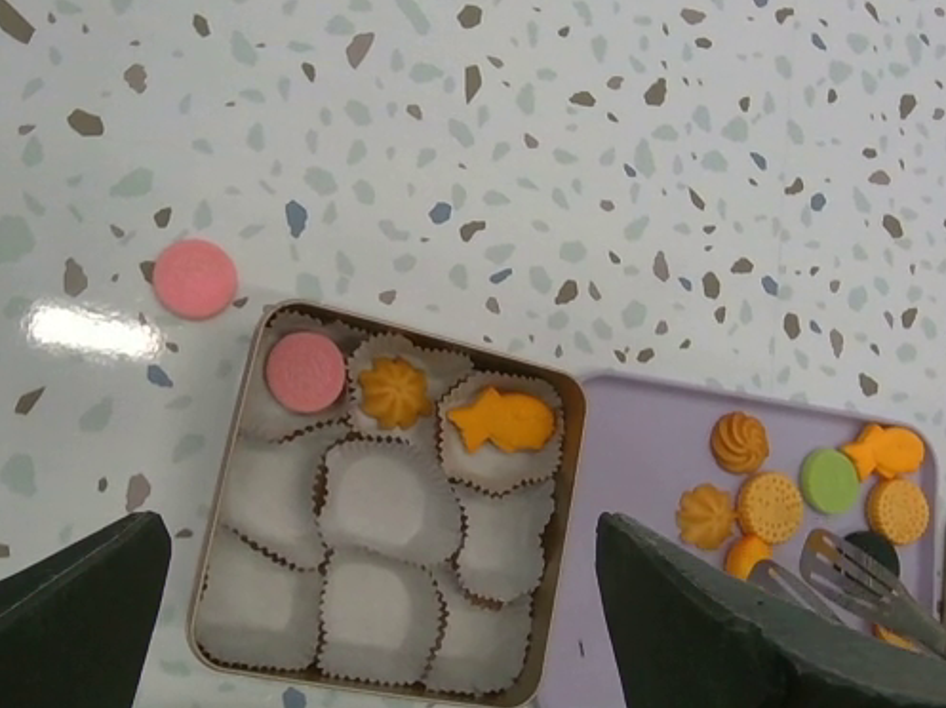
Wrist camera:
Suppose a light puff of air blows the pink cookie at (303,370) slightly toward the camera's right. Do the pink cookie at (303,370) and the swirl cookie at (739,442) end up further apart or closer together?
closer together

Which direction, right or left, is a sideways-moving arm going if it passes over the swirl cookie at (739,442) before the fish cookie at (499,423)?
left

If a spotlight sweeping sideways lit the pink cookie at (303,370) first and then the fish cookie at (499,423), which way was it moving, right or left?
right

